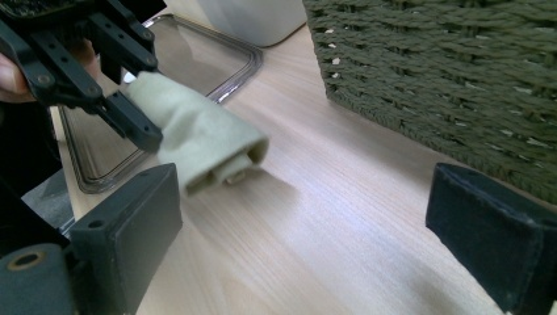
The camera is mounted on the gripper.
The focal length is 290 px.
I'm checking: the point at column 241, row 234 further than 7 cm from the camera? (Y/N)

Y

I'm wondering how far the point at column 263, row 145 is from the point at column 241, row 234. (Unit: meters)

0.054

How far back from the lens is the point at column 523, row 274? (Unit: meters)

0.063

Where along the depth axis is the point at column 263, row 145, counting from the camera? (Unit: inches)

6.8

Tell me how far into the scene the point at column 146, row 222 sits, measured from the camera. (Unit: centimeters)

7.5

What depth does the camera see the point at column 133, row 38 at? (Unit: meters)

0.197

